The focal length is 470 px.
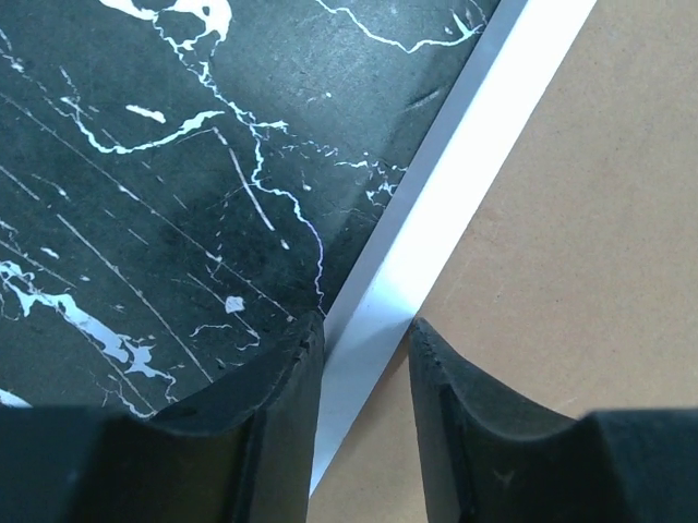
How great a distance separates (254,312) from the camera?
16.2cm

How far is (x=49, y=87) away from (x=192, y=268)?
6.4cm

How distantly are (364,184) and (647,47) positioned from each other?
98 mm

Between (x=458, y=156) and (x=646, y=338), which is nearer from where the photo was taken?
(x=458, y=156)

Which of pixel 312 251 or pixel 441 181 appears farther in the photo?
pixel 312 251

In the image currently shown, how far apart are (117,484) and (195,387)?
13.8 centimetres

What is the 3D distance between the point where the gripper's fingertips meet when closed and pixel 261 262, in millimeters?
40

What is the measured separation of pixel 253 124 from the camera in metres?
0.15

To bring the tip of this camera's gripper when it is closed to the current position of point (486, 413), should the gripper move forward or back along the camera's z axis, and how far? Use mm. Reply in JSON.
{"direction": "back", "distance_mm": 78}

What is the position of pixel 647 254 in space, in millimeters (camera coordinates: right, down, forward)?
(105, -2, 160)

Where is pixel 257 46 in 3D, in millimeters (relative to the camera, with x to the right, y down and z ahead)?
(-27, -64, 142)

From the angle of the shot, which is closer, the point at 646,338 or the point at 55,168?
the point at 55,168

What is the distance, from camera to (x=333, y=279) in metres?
0.16

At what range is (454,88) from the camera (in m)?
0.15

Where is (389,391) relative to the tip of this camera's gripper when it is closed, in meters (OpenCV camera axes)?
(0.009, 0.024, 0.007)

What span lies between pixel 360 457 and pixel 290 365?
0.08 m

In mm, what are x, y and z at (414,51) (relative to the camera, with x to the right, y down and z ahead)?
(21, -67, 150)

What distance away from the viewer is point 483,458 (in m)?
0.05

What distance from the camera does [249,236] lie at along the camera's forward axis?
156 mm

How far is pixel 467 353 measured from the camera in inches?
6.16

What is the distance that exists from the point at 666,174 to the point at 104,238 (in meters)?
0.18

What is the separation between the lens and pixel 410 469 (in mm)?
165

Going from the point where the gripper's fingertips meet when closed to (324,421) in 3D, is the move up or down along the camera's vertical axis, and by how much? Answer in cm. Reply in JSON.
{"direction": "down", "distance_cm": 3.2}

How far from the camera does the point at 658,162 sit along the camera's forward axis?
0.497 ft

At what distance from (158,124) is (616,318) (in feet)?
0.55
